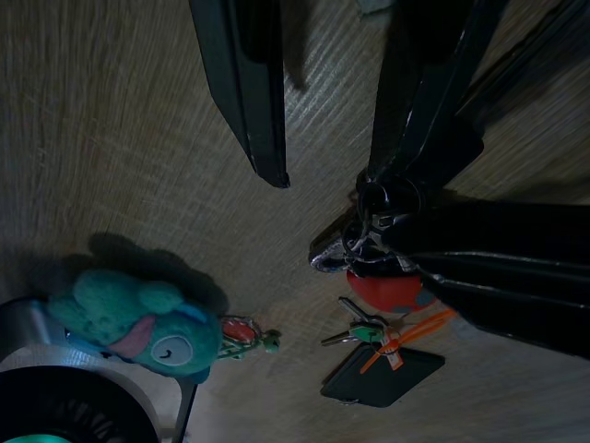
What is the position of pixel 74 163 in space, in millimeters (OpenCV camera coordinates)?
(-92, -26, 153)

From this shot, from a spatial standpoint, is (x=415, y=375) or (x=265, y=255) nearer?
(x=265, y=255)

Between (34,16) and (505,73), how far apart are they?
14.7 cm

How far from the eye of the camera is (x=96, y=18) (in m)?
0.112

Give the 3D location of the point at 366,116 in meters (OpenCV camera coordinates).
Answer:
(0.025, -0.038, 0.130)

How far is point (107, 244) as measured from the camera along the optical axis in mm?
190

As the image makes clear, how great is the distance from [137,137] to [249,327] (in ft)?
0.473

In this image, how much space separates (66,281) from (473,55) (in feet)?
0.778

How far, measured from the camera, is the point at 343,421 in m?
0.395

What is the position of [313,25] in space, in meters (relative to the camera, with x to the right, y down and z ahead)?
(0.006, -0.060, 0.109)

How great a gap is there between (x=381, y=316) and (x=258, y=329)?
0.081 m

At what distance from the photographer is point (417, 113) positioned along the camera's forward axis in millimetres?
76

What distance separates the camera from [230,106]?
2.98 inches

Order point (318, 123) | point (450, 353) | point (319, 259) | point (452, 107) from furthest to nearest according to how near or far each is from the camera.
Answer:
point (450, 353) → point (319, 259) → point (318, 123) → point (452, 107)

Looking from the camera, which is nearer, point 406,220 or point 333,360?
point 406,220

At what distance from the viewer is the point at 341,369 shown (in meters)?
0.283

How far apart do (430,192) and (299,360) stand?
0.187 metres

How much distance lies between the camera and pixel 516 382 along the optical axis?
0.933 feet

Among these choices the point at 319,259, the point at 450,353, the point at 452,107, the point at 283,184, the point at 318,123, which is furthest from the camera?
the point at 450,353

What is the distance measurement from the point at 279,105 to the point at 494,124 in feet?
0.289

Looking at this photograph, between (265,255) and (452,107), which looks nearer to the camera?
(452,107)

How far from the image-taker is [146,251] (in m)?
0.193

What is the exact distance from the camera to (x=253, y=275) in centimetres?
20.2
